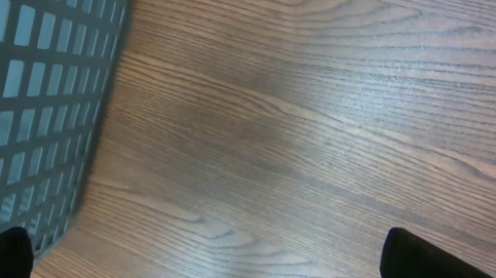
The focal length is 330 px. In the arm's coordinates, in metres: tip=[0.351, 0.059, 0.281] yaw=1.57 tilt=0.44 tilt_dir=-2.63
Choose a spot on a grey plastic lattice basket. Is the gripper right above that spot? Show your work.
Grey plastic lattice basket: at (6, 11)
Spot straight below the gripper: (257, 139)
Gap right in the picture ≈ -0.137 m
Gap up in the picture ≈ 0.095 m
Picture right, in the arm's axes = (cos(yaw), sin(yaw)) = (cos(1.57), sin(1.57)) = (0.001, 1.000)
Picture up, in the arm's axes = (-sin(yaw), cos(yaw)) = (-1.000, 0.001)
Move = gap right × picture right + gap up × picture up = -0.137 × (0.001, 1.000) + 0.095 × (-1.000, 0.001) = (-0.095, -0.137) m
Target = tip + move = (0.351, 0.059) + (-0.095, -0.137) = (0.256, -0.078) m
Length of the move = √((-0.095)² + (-0.137)²) = 0.167 m
Lined up (within 0.02 m)? 0.167 ≥ 0.02, so no
